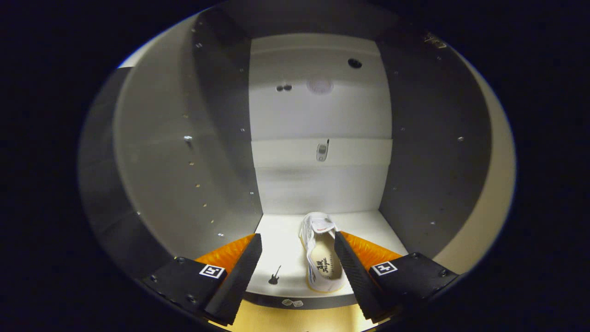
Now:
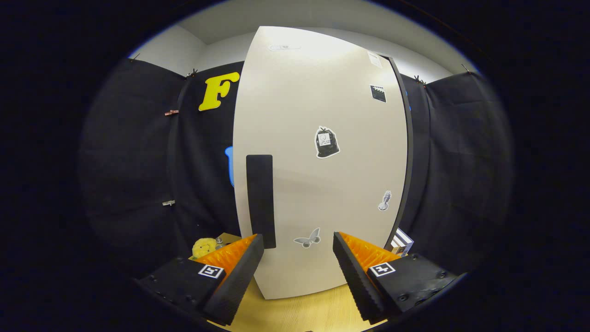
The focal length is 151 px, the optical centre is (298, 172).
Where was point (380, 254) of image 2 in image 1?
on the gripper
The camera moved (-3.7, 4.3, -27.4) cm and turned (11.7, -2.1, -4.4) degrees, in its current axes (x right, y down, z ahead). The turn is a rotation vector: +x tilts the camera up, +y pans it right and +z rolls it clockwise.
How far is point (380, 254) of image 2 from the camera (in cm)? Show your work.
Same point in image 1: it moves with the camera, so can't triangulate
Estimated depth ≈ 8.8 cm
